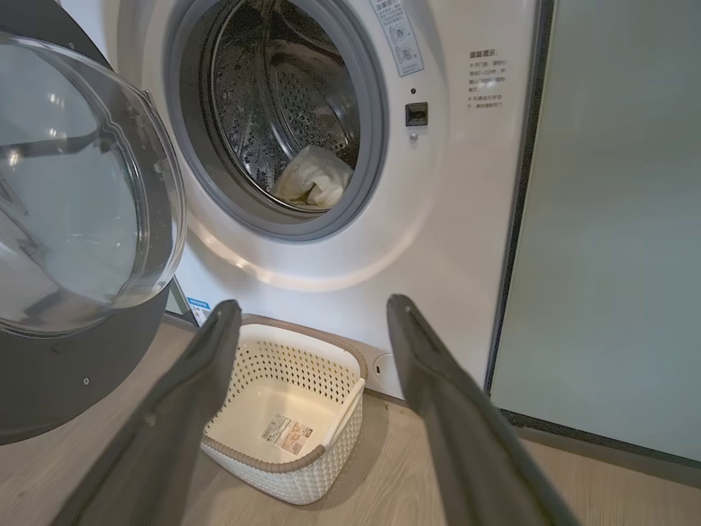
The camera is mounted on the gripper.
The estimated depth of point x=660, y=39 from the camera is 25.8 centimeters.
The estimated depth of point x=590, y=225 from the camera is 34.6 centimeters.
The estimated depth of point x=558, y=441 from the camera is 56.1 centimeters.
The estimated depth of point x=477, y=139 from the camera is 33.9 centimeters.
The estimated depth of point x=174, y=341 from the camera is 85.3 centimeters.
